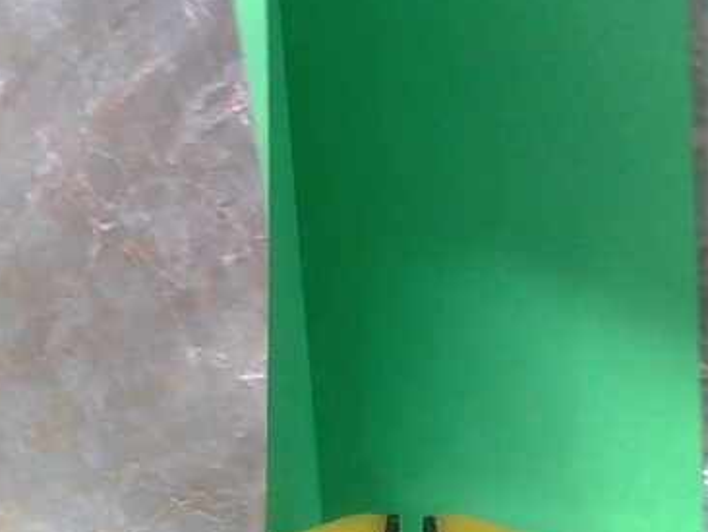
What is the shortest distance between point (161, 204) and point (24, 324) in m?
0.127

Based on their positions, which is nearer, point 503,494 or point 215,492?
point 503,494

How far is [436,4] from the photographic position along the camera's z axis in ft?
0.410

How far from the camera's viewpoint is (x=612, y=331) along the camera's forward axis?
0.387 feet

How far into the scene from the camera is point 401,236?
5.63 inches

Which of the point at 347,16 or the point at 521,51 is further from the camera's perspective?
the point at 347,16

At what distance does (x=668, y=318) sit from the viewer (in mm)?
111

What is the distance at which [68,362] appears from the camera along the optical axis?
28.0 centimetres

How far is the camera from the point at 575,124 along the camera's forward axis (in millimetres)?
113

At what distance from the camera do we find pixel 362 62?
14.0 cm

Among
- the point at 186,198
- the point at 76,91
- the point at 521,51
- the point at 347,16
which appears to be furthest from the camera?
the point at 76,91

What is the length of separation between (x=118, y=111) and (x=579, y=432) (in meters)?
0.148

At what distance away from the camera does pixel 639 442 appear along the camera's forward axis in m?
0.120

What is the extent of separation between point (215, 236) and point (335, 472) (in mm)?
65

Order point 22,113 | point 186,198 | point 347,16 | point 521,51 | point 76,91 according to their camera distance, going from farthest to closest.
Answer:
point 22,113
point 76,91
point 186,198
point 347,16
point 521,51

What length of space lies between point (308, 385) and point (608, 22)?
4.12 inches

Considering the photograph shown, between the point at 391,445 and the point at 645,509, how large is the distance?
5.5 centimetres

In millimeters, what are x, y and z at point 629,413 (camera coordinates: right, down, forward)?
(45, 24, 119)

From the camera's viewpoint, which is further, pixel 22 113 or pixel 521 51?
pixel 22 113

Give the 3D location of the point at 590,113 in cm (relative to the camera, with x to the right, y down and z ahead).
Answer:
(3.6, -2.3, 11.1)

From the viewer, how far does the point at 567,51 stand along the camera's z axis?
11.1 centimetres

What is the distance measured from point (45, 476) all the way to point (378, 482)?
0.718ft

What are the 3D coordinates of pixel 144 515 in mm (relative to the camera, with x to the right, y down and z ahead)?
(-73, 87, 270)
